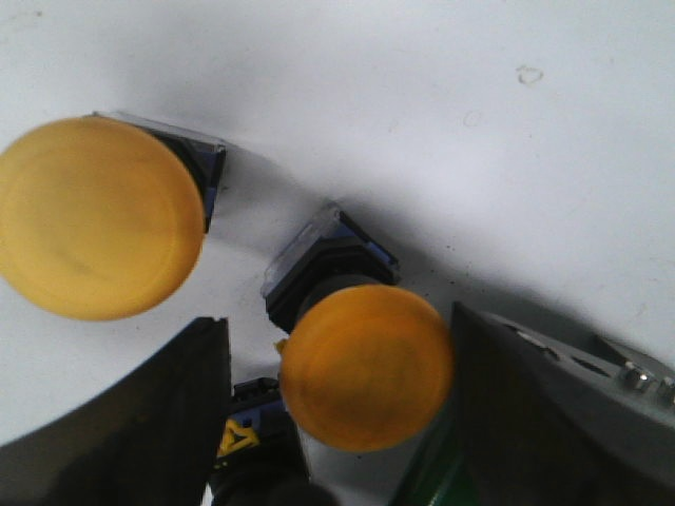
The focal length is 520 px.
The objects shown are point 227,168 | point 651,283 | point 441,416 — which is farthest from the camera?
point 651,283

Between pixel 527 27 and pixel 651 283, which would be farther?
pixel 651 283

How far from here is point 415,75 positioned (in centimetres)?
17.1

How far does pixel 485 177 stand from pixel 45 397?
17.0 centimetres

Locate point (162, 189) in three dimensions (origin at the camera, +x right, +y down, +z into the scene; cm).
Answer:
(-3.2, -0.7, 9.4)

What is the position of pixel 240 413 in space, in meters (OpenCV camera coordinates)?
(-0.031, 0.059, 0.167)

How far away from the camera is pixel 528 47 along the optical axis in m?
0.175

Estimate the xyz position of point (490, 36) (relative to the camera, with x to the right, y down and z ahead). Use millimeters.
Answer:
(50, -64, 172)

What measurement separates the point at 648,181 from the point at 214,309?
16.5 centimetres

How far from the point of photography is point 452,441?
13.1 cm

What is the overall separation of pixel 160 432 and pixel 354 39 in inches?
5.08

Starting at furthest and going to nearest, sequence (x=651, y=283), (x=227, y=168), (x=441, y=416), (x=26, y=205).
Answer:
(x=651, y=283) > (x=227, y=168) > (x=441, y=416) > (x=26, y=205)

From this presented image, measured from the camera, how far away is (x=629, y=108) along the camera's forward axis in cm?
18.6

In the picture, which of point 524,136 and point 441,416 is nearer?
point 441,416

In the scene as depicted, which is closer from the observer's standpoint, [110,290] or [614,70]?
[110,290]

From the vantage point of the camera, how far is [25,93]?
0.154m

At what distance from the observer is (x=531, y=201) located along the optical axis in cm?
18.8

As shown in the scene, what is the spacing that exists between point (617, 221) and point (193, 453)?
171 millimetres

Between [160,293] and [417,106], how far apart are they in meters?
0.109

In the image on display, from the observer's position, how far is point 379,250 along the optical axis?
0.164 meters

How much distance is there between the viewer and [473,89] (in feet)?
0.575

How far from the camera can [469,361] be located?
0.111m

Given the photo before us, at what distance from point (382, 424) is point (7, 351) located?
13.3 cm
